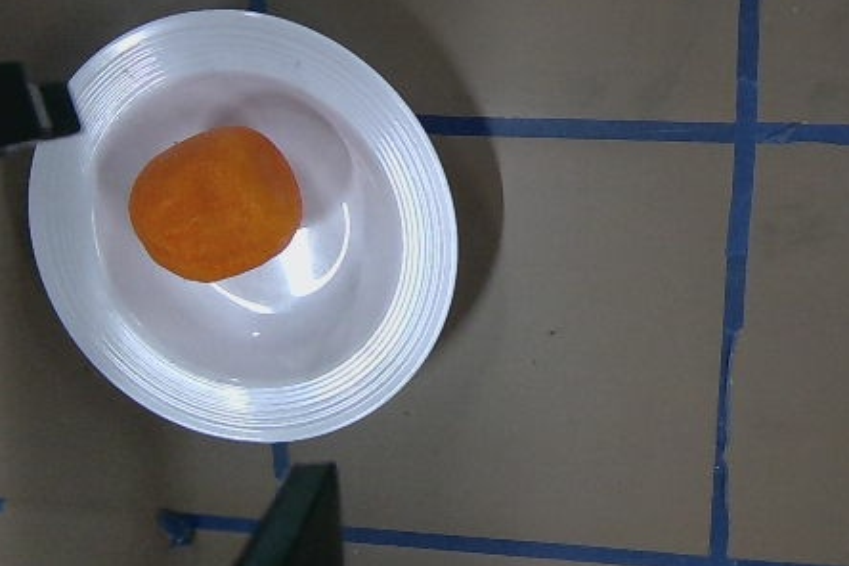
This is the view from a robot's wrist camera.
- Is the orange @ <215, 205> slimmer than 17 centimeters?
[a] Yes
[b] No
- [a] Yes
- In the wrist camera's frame, what's the left/right, up/down and forward/back translation from the orange @ <215, 205> to the plate @ <291, 348>?
[a] 1 centimeter right, 8 centimeters up, 7 centimeters forward
[b] 1 centimeter right, 8 centimeters down, 7 centimeters forward
- [b] 1 centimeter right, 8 centimeters down, 7 centimeters forward
